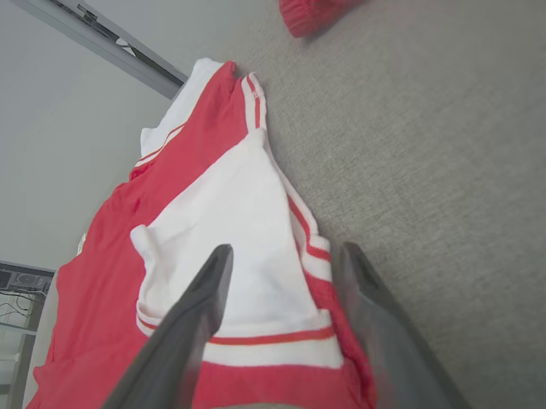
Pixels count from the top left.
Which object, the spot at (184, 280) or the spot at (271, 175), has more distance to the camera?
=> spot at (184, 280)
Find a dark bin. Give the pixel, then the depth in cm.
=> Not in the image
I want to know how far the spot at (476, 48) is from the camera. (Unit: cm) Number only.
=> 9.4
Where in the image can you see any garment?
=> (226, 211)
